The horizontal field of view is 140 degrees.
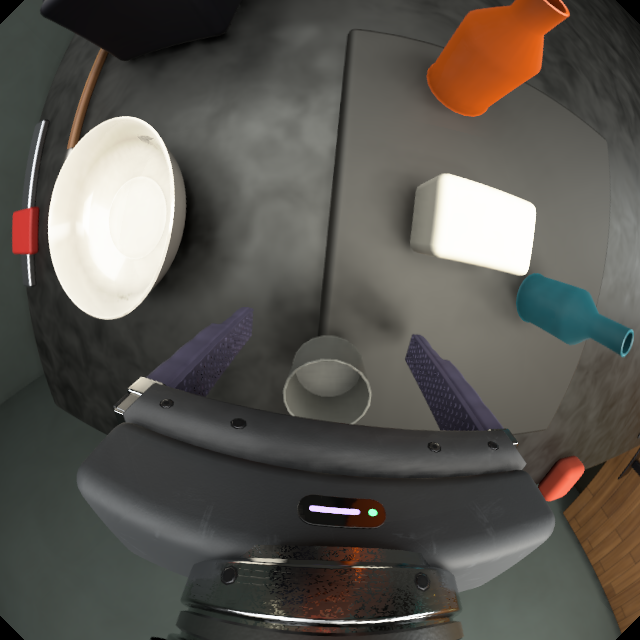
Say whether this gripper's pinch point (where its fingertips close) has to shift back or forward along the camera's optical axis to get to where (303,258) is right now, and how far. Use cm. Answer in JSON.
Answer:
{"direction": "forward", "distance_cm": 3.8}

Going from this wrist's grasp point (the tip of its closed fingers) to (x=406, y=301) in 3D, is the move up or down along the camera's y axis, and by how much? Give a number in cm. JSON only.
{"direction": "up", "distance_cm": 2.9}

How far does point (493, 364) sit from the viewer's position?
244mm

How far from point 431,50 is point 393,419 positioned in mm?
400

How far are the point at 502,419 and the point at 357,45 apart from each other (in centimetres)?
45.7

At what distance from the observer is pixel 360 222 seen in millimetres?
209

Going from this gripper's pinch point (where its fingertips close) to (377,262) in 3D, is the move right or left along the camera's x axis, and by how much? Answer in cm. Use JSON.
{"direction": "right", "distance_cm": 4.0}

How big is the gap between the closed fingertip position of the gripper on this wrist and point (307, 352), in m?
0.027

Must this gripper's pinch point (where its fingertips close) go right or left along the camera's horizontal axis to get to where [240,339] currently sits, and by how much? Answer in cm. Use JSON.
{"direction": "left", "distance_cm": 6.6}

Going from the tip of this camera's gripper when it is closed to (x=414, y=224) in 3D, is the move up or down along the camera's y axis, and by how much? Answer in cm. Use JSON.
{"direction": "up", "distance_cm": 8.9}

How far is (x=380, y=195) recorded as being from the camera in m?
0.200

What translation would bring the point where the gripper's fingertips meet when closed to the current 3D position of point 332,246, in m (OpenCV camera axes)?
(0.001, -0.075, 0.010)

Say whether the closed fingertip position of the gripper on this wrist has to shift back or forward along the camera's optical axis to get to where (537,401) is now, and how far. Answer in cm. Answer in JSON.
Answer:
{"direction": "forward", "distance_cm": 5.2}

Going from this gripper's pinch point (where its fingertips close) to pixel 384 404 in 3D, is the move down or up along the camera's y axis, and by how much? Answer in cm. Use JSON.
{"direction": "down", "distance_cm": 7.8}

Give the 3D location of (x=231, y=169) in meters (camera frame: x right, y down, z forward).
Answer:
(-0.087, -0.148, 0.219)

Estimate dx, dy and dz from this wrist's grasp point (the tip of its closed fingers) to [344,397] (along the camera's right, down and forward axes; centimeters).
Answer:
(1.5, 6.5, 4.4)

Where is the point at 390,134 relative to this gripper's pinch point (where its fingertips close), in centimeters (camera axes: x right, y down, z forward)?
(5.2, -17.2, -2.6)

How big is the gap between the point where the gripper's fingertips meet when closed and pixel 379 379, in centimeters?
8.4

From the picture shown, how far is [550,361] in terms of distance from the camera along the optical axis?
0.790 feet

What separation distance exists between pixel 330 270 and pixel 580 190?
323mm
